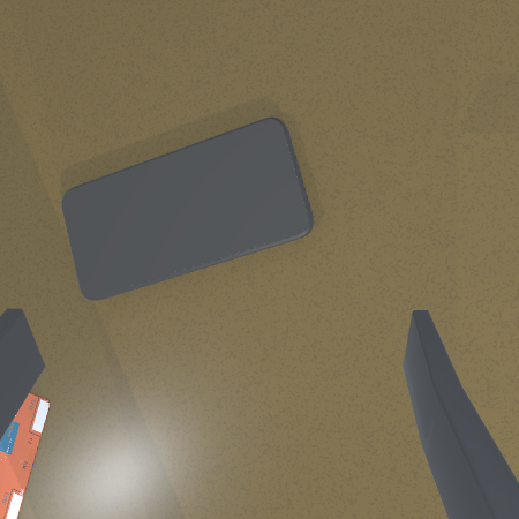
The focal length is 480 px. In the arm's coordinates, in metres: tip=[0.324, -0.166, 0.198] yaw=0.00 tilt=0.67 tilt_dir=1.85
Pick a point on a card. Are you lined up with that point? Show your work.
Card: at (7, 466)
Going straight down, the gripper lands at: (317, 306)
Gap right in the picture: about -0.197 m
Gap up in the picture: about -0.105 m
Picture right, in the arm's axes = (cos(yaw), sin(yaw)) = (cos(0.00), sin(0.00)) = (1.000, 0.000)
Picture up, in the arm's axes = (-sin(yaw), cos(yaw)) = (0.000, 1.000)
Move = gap right * picture right + gap up * picture up = -0.197 * (1.000, 0.000) + (-0.105) * (0.000, 1.000) = (-0.197, -0.105) m
Goal = tip + move = (0.324, -0.166) + (-0.197, -0.105) = (0.127, -0.271) m
Distance to move = sqrt((-0.197)^2 + (-0.105)^2) = 0.223 m
Lined up (within 0.02 m)? 0.223 >= 0.02, so no
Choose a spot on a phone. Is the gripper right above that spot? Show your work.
Phone: at (187, 210)
Going straight down, the gripper lands at: (317, 306)
Gap right in the picture: about -0.077 m
Gap up in the picture: about 0.055 m
Picture right, in the arm's axes = (cos(yaw), sin(yaw)) = (cos(0.00), sin(0.00)) = (1.000, 0.000)
Picture up, in the arm's axes = (-sin(yaw), cos(yaw)) = (0.000, 1.000)
Move = gap right * picture right + gap up * picture up = -0.077 * (1.000, 0.000) + 0.055 * (0.000, 1.000) = (-0.077, 0.055) m
Goal = tip + move = (0.324, -0.166) + (-0.077, 0.055) = (0.247, -0.111) m
Distance to move = sqrt((-0.077)^2 + 0.055^2) = 0.095 m
Lined up (within 0.02 m)? 0.095 >= 0.02, so no
